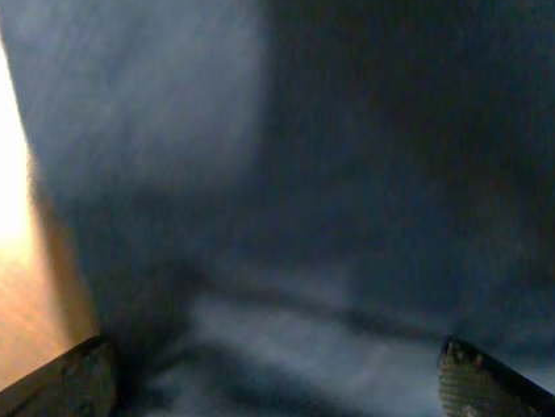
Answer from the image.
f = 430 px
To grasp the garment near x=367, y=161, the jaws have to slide right.
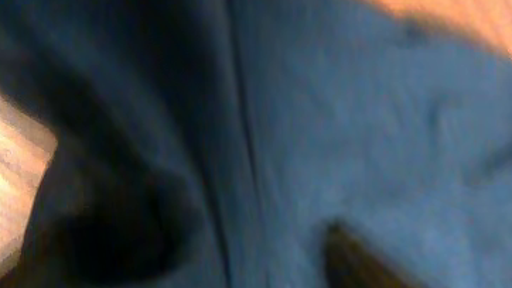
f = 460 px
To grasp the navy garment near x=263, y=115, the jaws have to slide right.
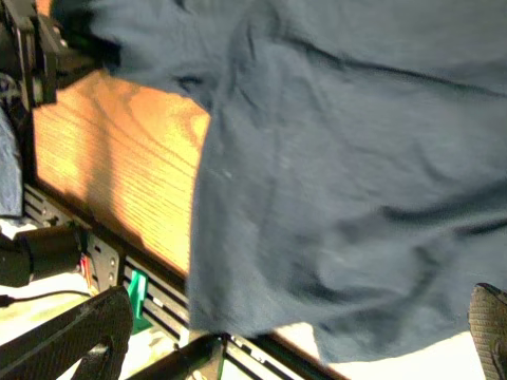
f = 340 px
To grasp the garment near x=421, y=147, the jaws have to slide right.
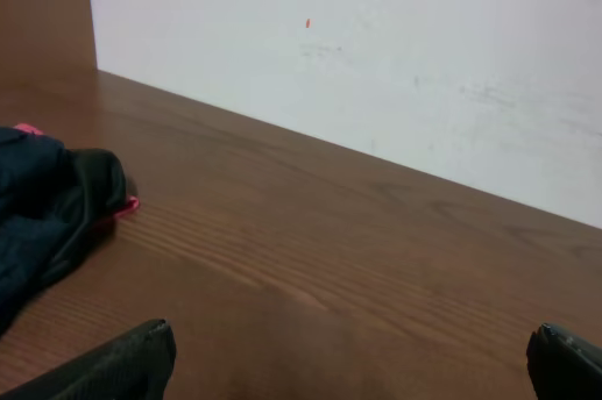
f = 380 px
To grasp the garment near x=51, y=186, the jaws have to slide left.
